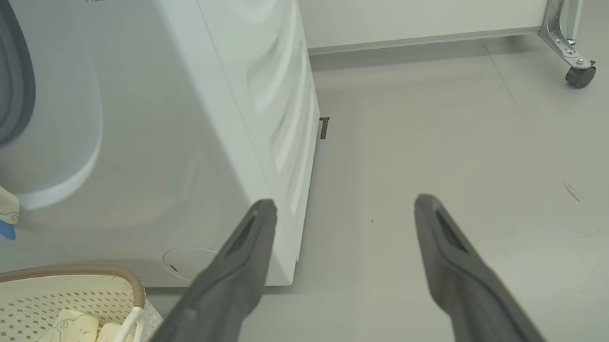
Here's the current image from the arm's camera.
**Question:** How far into the scene is the surface at x=474, y=219, counting from the camera?
**Answer:** Depth: 0.539 meters.

**Question:** camera-to-caster at x=579, y=76 minus camera-to-surface at x=152, y=240?
**Answer:** 0.255 meters more distance.

**Question:** Give the depth of the surface at x=510, y=69 relative to the camera.
**Answer:** It's roughly 0.815 meters from the lens.

**Question:** I need the actual distance from the surface at x=510, y=69 to the caster at x=579, y=76, not the on-screen one.
**Answer:** Estimated: 0.158 meters.

**Question:** closer one? the surface at x=205, y=314 / the surface at x=529, y=104
**Answer:** It's the surface at x=205, y=314.

**Question:** Looking at this photo, is the surface at x=299, y=282 or the surface at x=483, y=30 farther from where the picture was taken?
**Answer:** It's the surface at x=483, y=30.

